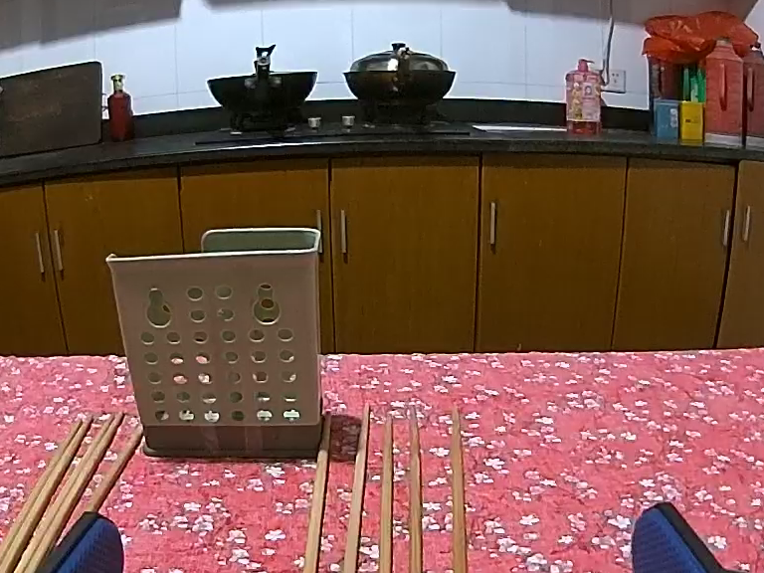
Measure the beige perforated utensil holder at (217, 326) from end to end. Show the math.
Actual span: about 15.6 cm
Endpoints: (213, 231), (215, 456)
Apparent span = sqrt((215 - 213)^2 + (456 - 231)^2) = 225 px
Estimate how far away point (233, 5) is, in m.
1.799
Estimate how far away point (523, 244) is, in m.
1.583
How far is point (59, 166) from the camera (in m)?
1.400
